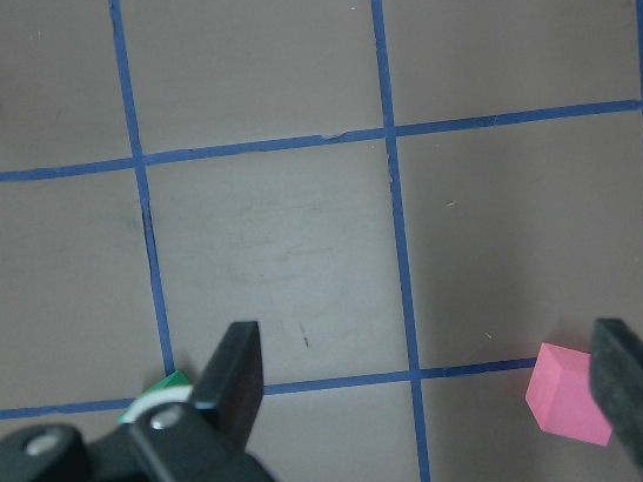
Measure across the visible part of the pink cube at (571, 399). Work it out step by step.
Physical size: about 8.1 cm
Endpoints: (562, 435), (584, 352)
Size in pixels = sqrt((584 - 562)^2 + (435 - 352)^2) = 86 px
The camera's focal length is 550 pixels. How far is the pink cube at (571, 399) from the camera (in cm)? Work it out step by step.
Distance = focal length * physical size / size in pixels = 550 * 8.1 / 86 = 51.8 cm
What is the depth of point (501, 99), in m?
0.506
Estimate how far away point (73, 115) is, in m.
0.511
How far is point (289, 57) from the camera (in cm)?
50.3
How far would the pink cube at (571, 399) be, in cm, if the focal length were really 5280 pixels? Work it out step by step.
Distance = focal length * physical size / size in pixels = 5280 * 8.1 / 86 = 497.3 cm
